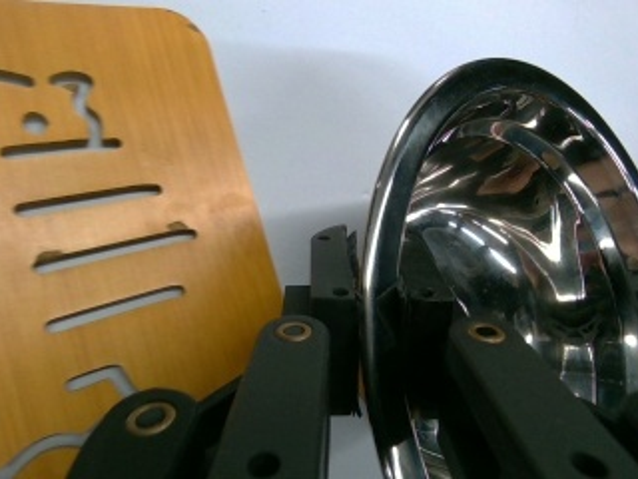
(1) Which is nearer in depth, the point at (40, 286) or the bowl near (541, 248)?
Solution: the point at (40, 286)
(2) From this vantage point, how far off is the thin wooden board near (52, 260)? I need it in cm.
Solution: 11.1 centimetres
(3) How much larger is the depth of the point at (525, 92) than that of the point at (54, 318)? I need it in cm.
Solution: 2.2 centimetres
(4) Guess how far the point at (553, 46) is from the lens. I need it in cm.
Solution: 26.4 centimetres
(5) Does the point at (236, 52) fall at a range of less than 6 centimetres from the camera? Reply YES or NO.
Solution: NO
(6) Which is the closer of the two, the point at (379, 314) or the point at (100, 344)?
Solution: the point at (379, 314)
